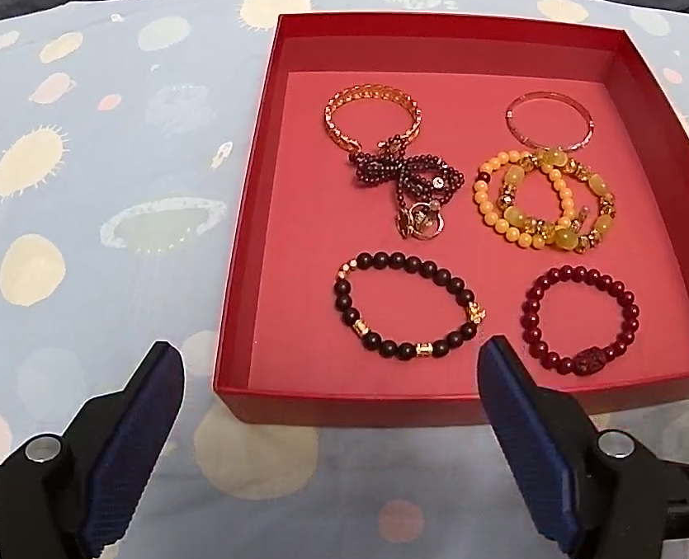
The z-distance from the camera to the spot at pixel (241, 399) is 18.0 centimeters.
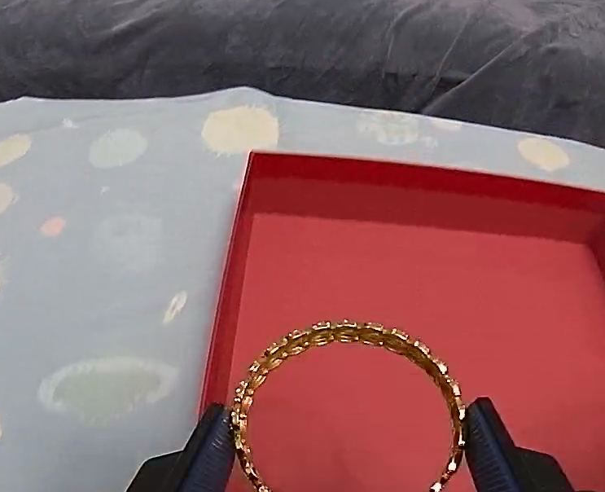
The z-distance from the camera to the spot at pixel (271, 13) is 73.2 centimeters.
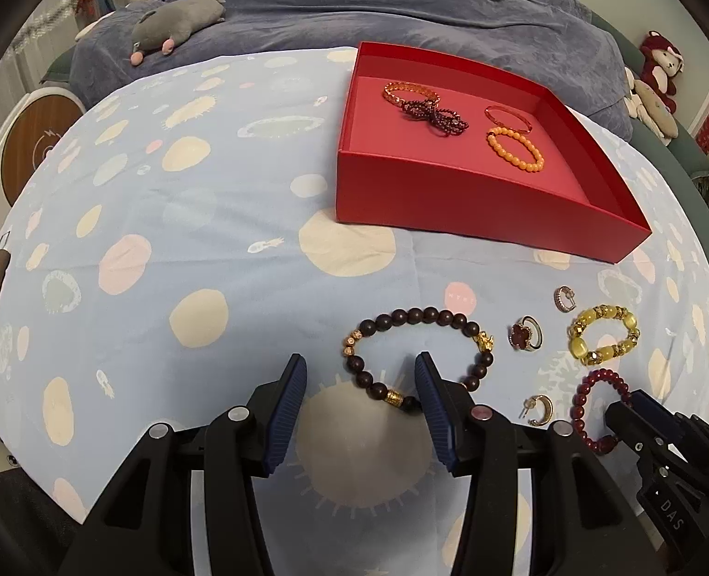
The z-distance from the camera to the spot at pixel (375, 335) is 13.4 centimeters.
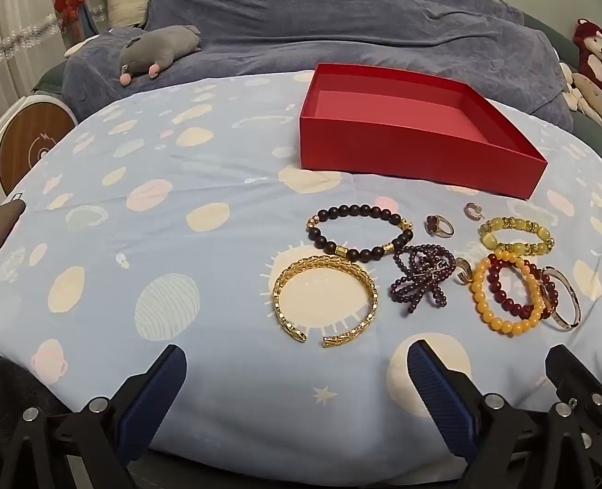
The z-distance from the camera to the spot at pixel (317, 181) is 23.2 centimeters.
